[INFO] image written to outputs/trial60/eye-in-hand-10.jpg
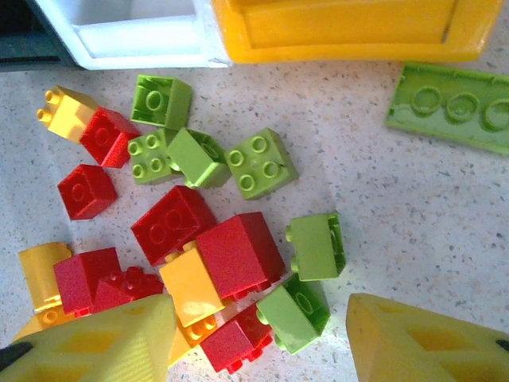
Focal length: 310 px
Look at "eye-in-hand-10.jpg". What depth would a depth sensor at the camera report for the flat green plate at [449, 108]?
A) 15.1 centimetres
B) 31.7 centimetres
A
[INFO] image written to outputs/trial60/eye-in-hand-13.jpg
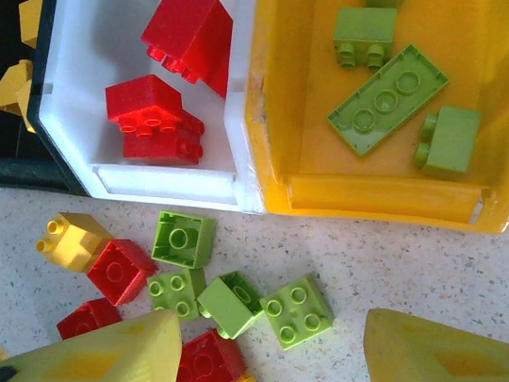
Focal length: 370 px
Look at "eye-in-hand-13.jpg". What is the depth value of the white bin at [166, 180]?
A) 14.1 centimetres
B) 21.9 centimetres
B
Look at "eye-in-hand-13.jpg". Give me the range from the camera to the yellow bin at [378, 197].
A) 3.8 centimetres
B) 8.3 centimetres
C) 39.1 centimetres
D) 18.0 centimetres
D
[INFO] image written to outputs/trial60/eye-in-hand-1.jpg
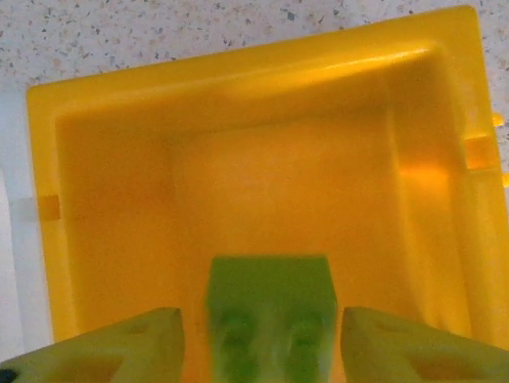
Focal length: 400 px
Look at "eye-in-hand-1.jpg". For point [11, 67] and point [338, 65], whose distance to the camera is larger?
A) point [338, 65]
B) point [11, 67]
B
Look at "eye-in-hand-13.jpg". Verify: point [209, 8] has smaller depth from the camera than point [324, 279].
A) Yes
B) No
A
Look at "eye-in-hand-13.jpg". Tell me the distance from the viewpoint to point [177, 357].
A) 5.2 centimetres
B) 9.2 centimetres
B
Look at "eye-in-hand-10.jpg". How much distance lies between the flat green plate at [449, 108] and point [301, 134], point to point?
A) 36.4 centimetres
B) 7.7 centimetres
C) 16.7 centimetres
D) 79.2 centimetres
B
